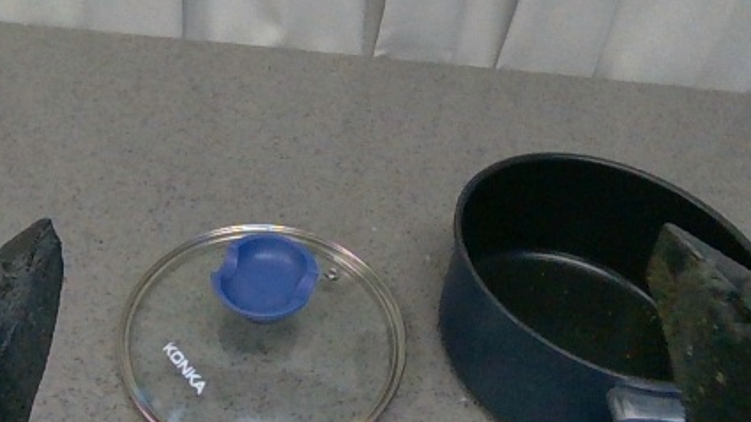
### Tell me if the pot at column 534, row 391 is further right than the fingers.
Yep

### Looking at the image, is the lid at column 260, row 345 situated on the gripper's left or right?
Left

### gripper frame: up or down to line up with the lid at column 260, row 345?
Down

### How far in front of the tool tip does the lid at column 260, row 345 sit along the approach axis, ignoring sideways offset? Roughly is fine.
21 cm

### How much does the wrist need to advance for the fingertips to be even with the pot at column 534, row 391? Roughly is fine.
16 cm

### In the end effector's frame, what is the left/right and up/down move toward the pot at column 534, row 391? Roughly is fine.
11 cm right / 23 cm down

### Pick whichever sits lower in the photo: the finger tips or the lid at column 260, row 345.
The lid at column 260, row 345

